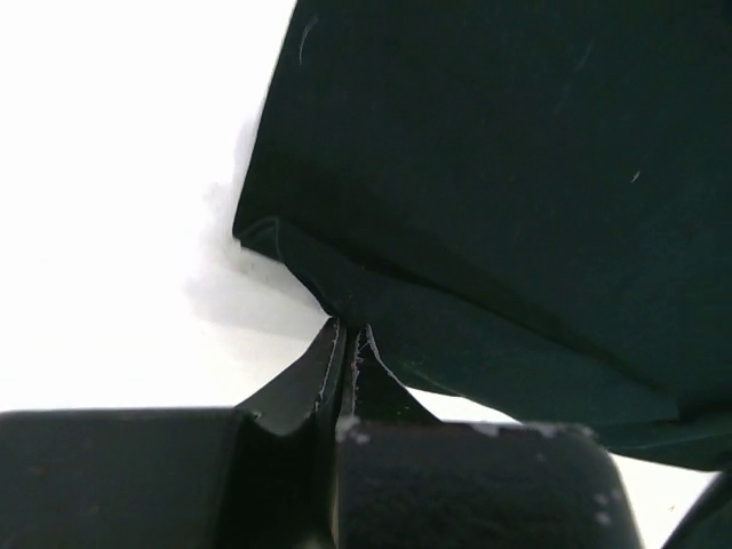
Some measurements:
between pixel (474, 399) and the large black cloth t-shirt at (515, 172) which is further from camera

I think pixel (474, 399).

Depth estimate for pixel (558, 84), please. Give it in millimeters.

Maybe 209 millimeters.

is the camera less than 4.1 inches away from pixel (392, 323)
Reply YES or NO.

NO

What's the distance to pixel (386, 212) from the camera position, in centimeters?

That's 21.0 centimeters.

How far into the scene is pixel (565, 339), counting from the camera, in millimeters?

279 millimeters or so.

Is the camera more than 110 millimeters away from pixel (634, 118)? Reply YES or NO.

YES

